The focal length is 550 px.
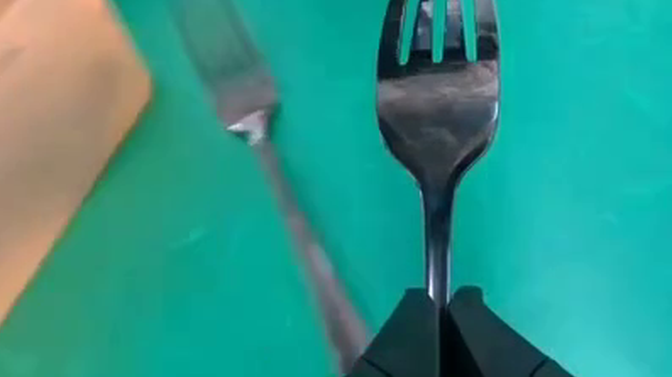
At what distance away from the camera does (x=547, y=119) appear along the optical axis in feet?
0.61

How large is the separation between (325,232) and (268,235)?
0.067 ft

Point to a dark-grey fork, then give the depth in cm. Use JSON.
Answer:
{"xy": [439, 75], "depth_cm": 11.7}

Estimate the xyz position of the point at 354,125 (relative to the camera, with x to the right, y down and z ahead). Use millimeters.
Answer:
(7, -23, 205)

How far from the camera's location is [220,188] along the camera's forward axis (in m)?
0.21

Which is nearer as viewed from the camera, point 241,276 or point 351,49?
point 241,276

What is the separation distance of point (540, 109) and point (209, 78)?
13.1 centimetres

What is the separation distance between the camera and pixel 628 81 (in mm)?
186

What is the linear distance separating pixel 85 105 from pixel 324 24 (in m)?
0.10

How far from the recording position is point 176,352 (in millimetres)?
180

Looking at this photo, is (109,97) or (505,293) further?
(109,97)

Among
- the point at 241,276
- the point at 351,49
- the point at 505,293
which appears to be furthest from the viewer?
the point at 351,49

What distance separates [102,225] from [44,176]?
1.00 inches

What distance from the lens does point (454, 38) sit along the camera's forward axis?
12.0cm

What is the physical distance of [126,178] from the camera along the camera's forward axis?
0.22 metres

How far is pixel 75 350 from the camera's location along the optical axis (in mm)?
189

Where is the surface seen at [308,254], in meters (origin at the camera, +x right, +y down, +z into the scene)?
(-0.009, 0.022, 0.184)

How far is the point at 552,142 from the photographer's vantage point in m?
0.18
